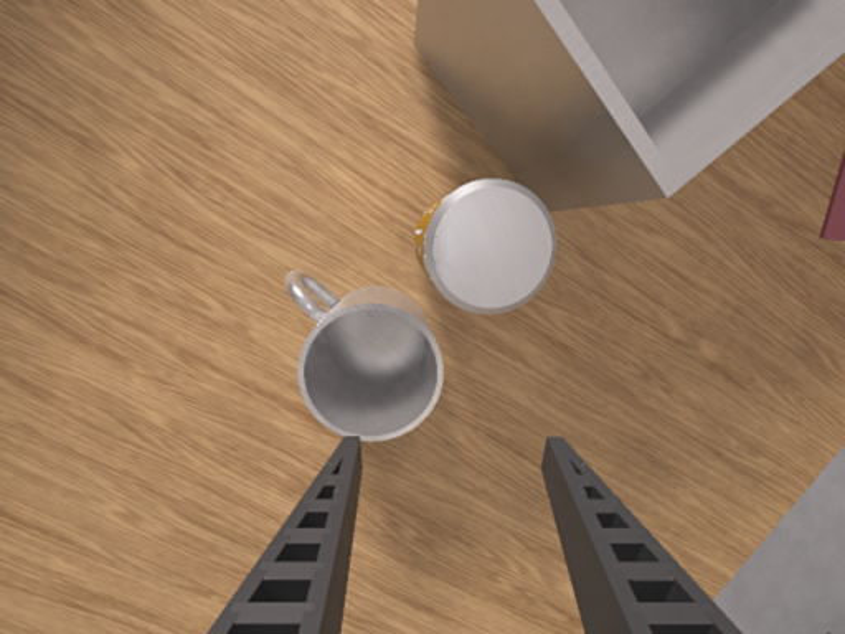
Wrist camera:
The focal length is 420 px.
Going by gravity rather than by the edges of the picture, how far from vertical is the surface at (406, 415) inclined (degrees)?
1 deg
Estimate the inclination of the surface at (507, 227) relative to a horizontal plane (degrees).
0 deg
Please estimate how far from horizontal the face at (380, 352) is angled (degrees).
0 deg
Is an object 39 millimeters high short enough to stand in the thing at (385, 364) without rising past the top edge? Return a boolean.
true
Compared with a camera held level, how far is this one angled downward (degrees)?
78 deg
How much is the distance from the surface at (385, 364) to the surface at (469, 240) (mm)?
161 millimeters
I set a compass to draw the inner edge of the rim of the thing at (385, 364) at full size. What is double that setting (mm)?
79 millimeters
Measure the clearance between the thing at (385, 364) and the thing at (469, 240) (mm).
21 millimeters
